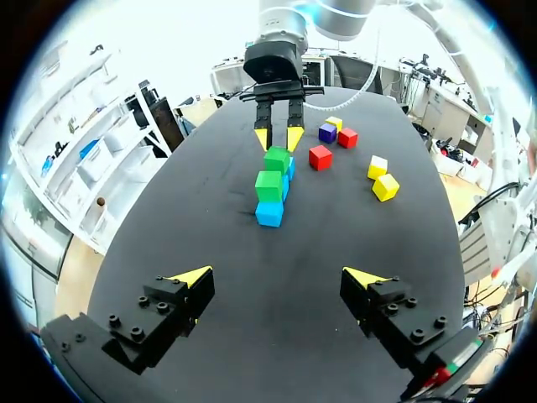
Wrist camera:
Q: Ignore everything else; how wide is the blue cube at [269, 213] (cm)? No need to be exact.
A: 4 cm.
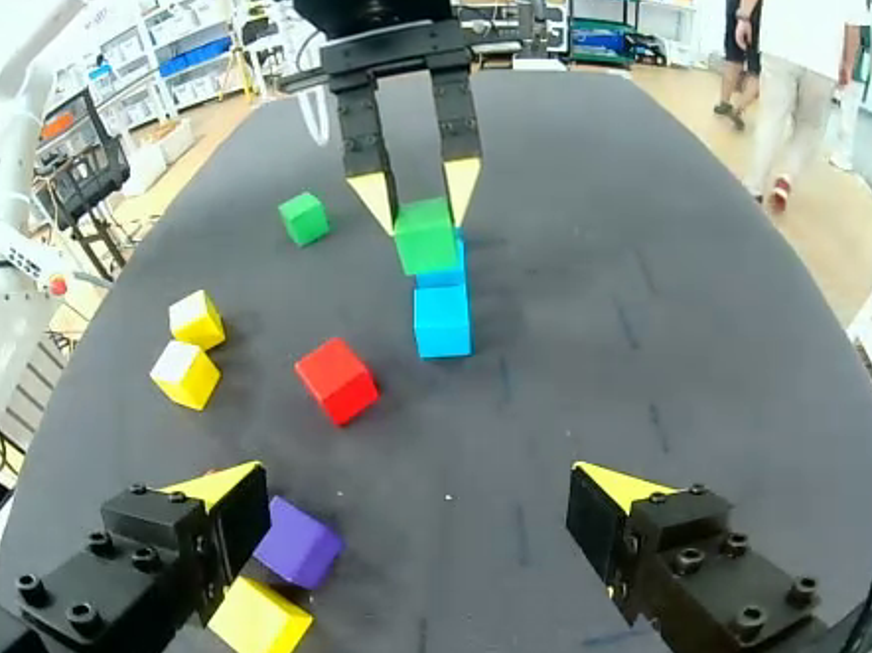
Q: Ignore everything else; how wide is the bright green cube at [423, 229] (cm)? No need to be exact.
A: 3 cm.
